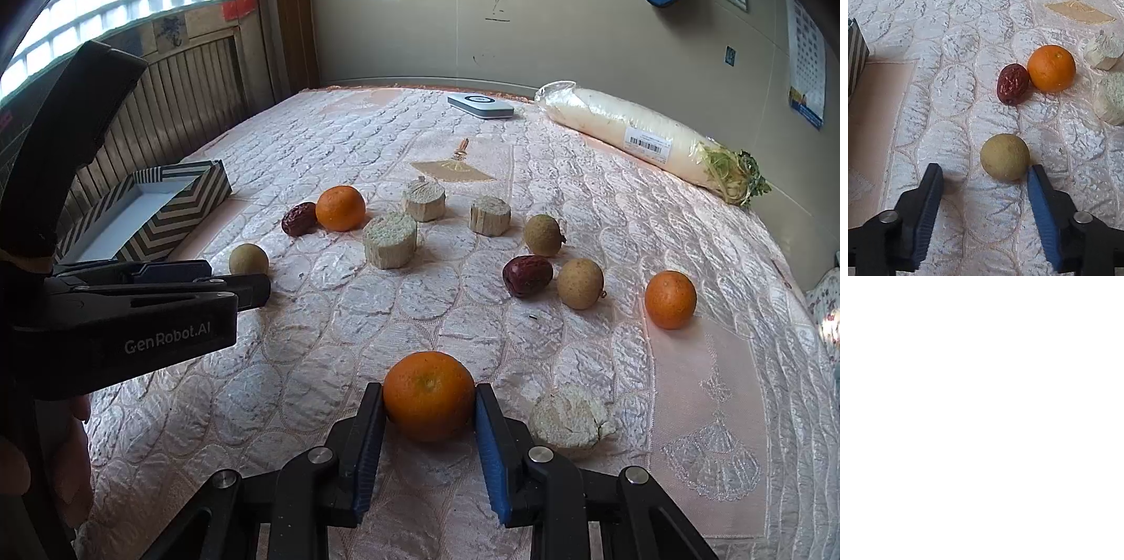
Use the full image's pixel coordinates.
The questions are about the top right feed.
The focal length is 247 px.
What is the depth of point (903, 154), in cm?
13.5
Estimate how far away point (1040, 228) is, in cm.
9.4
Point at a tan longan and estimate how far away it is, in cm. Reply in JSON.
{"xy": [1005, 156], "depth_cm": 11.5}
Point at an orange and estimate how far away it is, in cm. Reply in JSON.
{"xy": [1051, 68], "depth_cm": 14.5}
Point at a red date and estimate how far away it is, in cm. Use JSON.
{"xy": [1012, 84], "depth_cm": 14.7}
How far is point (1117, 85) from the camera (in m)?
0.144
